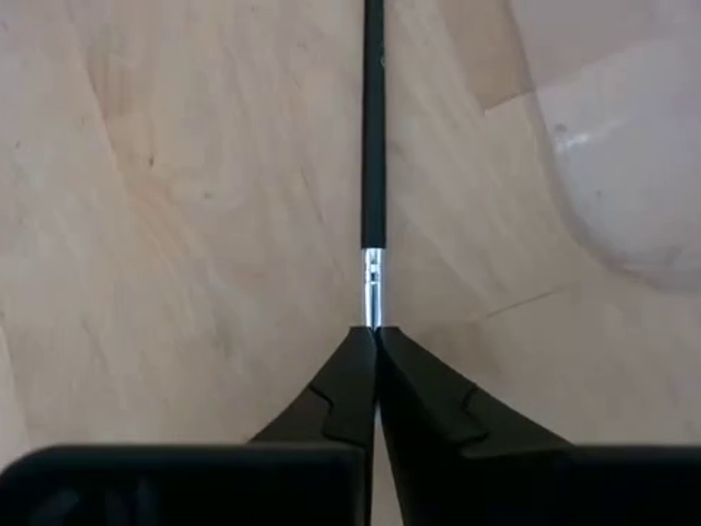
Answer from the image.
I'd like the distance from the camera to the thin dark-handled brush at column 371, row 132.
88 millimeters
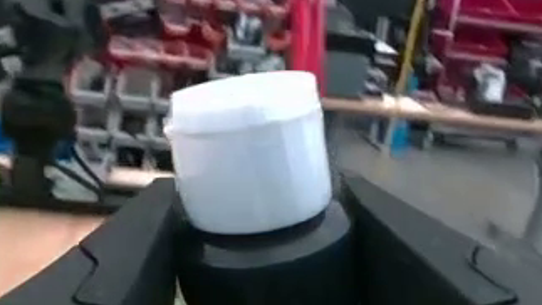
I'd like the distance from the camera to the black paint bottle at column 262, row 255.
84 millimeters
